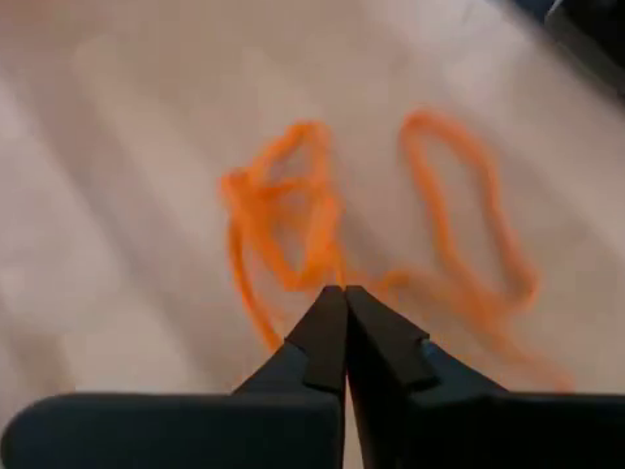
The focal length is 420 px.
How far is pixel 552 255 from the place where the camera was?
0.482 ft

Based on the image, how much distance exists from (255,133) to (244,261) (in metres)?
0.051

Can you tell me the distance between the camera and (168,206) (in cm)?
15.8

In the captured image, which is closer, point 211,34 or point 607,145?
point 607,145

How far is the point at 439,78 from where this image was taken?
0.548 ft

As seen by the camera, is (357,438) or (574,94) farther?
(574,94)

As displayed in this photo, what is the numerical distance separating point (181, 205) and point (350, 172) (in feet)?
0.212

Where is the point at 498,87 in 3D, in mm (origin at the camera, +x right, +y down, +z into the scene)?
(72, -57, 165)

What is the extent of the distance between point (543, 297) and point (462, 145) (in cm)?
6.1

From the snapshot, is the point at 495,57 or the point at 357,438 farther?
the point at 495,57

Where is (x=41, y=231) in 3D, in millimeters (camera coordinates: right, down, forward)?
(-103, -1, 157)

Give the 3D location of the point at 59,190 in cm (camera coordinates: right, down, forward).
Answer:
(-9.8, -1.7, 16.1)

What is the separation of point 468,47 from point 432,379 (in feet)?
0.501

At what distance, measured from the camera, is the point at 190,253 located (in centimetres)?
15.3

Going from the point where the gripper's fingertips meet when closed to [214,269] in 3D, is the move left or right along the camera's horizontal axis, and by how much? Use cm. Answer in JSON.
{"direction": "left", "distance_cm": 4.4}

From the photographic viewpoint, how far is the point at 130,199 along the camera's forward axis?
15.9 centimetres

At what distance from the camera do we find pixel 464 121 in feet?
0.531

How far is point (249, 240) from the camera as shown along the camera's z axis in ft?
0.499

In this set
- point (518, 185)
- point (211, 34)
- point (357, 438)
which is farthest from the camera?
point (211, 34)

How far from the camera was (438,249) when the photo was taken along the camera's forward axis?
0.149m

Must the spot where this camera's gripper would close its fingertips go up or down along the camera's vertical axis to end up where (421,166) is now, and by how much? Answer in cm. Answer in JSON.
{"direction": "up", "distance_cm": 4.5}

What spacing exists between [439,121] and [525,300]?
7.2 cm

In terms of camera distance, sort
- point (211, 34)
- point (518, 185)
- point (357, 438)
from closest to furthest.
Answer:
point (357, 438) < point (518, 185) < point (211, 34)

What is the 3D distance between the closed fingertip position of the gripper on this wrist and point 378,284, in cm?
4.0

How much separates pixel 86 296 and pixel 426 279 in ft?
0.397

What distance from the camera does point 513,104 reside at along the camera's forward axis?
0.535 feet

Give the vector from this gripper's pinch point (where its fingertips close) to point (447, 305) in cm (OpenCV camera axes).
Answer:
(3.7, 0.4, 3.4)
